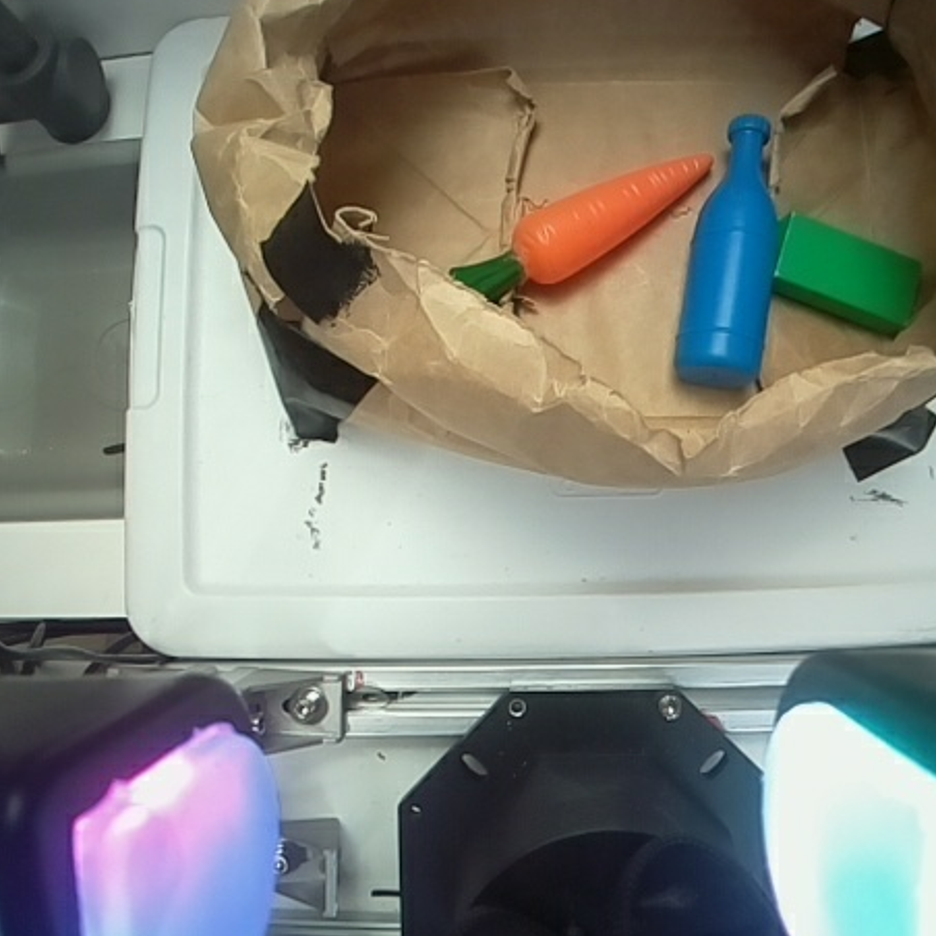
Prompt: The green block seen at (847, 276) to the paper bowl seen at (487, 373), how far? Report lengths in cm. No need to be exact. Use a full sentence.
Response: The 3D distance between the green block seen at (847, 276) and the paper bowl seen at (487, 373) comes to 18 centimetres.

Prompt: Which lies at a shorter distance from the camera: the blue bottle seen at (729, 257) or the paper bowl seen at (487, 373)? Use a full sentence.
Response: Between the blue bottle seen at (729, 257) and the paper bowl seen at (487, 373), the one closer to the camera is the paper bowl.

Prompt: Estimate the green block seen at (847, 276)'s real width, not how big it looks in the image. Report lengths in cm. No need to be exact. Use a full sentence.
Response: The real-world width of the green block seen at (847, 276) is close to 3 centimetres.

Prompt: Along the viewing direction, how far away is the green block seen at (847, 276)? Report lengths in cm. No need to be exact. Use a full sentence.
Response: The distance between the lens and the green block seen at (847, 276) is 27 centimetres.

